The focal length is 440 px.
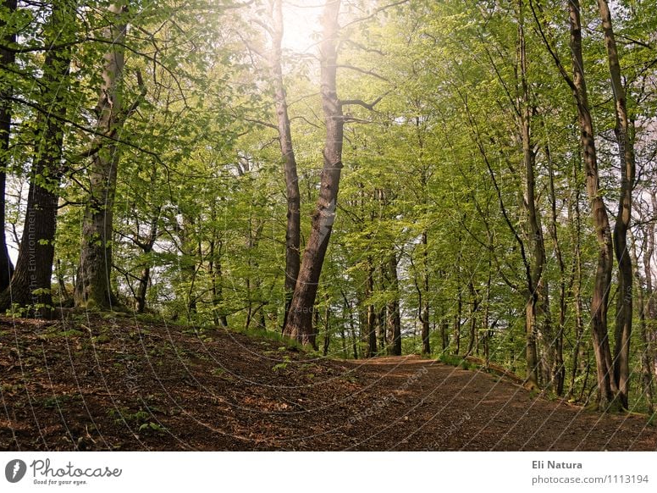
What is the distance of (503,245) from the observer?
11.8 meters

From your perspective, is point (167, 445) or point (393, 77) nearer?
point (167, 445)

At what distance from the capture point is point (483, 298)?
42.4 ft

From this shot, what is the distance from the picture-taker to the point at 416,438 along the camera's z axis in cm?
467

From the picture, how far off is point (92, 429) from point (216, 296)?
9.34 m

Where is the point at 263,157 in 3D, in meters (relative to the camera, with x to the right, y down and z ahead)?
(-1.05, -1.45, 7.05)

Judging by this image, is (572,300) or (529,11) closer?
(529,11)

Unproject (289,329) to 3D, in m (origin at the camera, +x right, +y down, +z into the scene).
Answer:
(-0.72, 1.50, 7.92)

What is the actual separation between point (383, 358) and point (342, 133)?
6.22 meters

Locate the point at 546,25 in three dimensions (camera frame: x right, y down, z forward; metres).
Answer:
(4.20, -4.25, 8.42)

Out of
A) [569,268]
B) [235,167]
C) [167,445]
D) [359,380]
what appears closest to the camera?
[167,445]

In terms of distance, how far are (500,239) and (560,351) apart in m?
3.23

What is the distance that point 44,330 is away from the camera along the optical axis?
534cm

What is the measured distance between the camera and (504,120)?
10.9 meters

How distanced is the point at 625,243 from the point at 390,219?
5513mm

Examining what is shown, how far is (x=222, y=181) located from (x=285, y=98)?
3257mm

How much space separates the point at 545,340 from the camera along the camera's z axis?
410 inches

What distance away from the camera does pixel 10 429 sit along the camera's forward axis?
330 centimetres

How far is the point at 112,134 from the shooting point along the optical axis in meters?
5.13

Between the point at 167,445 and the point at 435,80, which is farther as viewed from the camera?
the point at 435,80

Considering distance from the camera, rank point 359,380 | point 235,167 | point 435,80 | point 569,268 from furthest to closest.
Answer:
point 569,268 → point 435,80 → point 235,167 → point 359,380

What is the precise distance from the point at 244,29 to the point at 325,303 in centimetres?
763

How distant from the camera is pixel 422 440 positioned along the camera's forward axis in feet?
15.2
